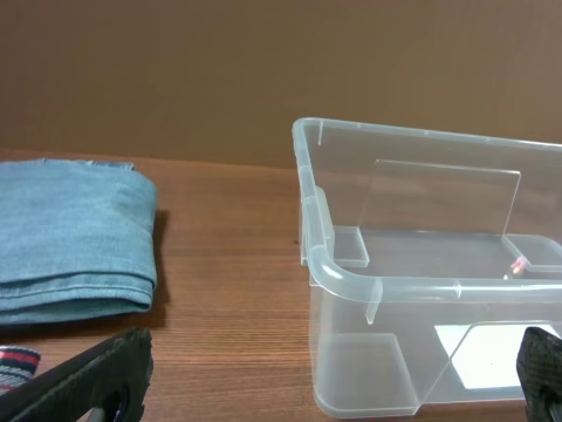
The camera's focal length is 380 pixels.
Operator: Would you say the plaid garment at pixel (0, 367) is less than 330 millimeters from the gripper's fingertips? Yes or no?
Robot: yes
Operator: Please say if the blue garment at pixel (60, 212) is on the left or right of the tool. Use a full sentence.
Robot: In the photo, the blue garment at pixel (60, 212) is found to the left of the gripper.
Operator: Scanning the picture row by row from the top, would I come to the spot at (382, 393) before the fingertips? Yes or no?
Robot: No.
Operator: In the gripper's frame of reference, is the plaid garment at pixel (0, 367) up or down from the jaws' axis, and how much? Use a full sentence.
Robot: The up/down offset of the plaid garment at pixel (0, 367) from the tool axis, in the gripper's own frame, is 9.9 centimeters down.
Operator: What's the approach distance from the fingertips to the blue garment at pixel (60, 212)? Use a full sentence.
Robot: Depth-wise, along the approach, the blue garment at pixel (60, 212) lies in front of the fingers by 23.3 centimeters.
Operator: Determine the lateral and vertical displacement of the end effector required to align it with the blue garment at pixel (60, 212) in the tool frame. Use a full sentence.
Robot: The in-plane displacement from the gripper axis to the blue garment at pixel (60, 212) amounts to 25.2 centimeters left and 7.7 centimeters down.
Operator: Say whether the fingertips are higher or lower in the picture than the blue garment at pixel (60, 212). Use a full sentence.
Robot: In the picture, the fingertips appear lower than the blue garment at pixel (60, 212).
